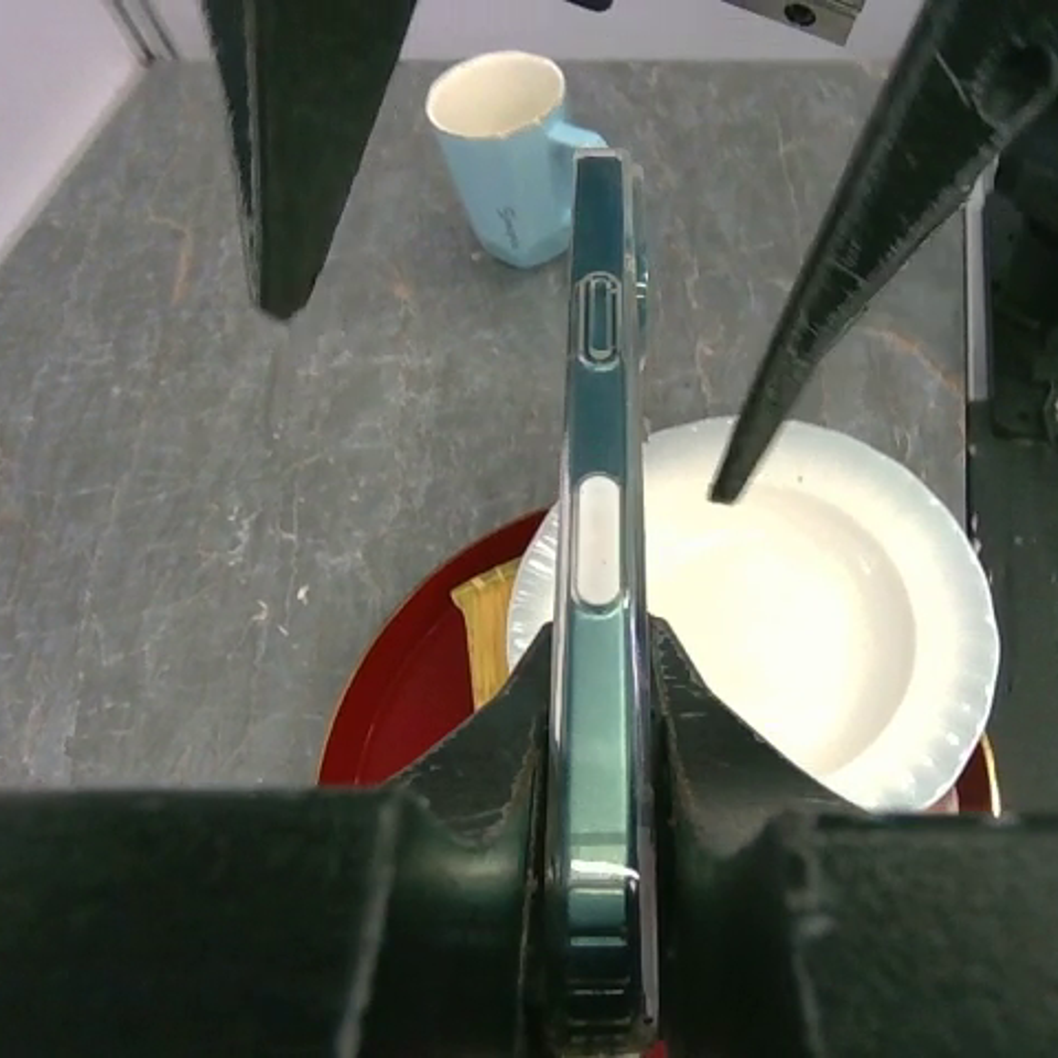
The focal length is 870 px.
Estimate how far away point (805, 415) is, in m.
0.500
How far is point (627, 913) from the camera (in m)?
0.083
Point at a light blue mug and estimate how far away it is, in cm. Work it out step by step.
Location: (497, 109)
Edges: (455, 182), (583, 128)
Apparent size = √((583 − 455)² + (182 − 128)²) = 139 px
Physical size ≈ 8.5 cm
Distance = focal length × physical size ÷ apparent size = 870 × 8.5 ÷ 139 = 53.2 cm
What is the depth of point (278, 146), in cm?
13.9
